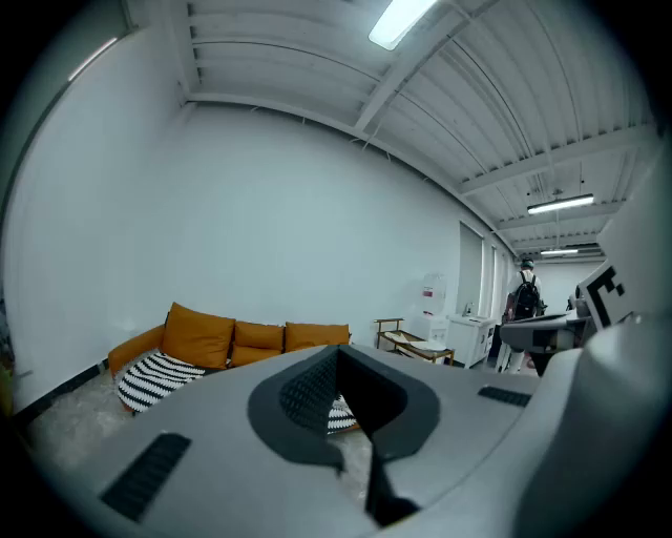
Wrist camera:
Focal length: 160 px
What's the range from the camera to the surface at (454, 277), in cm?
210.6 cm
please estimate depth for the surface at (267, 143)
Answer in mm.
1217 mm
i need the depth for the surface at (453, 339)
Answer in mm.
1902 mm
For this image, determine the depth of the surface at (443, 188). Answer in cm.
214.5 cm
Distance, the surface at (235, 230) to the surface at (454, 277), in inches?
110.1 in
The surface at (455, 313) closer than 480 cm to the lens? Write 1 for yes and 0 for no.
1
